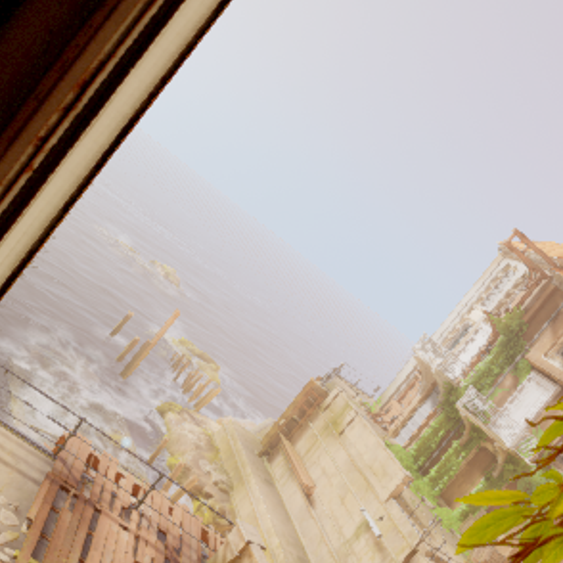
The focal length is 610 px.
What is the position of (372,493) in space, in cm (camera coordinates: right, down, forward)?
(379, 897, 2711)

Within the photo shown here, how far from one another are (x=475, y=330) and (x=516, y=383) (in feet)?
15.1

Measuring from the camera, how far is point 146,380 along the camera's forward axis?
43.7 metres

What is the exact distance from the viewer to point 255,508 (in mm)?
29114

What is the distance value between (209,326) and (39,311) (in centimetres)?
3410

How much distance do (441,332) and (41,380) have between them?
2309 centimetres

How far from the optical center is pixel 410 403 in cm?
3641

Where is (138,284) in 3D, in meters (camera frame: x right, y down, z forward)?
(-15.86, 0.17, 66.69)

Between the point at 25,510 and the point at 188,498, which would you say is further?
the point at 188,498

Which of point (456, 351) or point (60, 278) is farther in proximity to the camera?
point (60, 278)

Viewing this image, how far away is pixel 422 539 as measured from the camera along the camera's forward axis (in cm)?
2419

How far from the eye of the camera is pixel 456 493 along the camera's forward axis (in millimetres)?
30671

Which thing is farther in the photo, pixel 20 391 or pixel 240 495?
pixel 240 495

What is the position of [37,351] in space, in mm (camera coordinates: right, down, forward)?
(-13458, 3756, 33213)

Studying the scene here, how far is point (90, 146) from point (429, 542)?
26350 millimetres

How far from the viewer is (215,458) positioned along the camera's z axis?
1323 inches

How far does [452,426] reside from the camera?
32372mm

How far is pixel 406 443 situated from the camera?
109 ft

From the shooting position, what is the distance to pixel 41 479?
11.6 metres

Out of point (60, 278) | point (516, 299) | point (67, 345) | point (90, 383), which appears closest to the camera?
point (516, 299)

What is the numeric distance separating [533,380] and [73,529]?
25.4 meters

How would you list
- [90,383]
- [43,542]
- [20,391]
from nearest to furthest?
[43,542]
[20,391]
[90,383]

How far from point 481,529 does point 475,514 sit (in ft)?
99.4
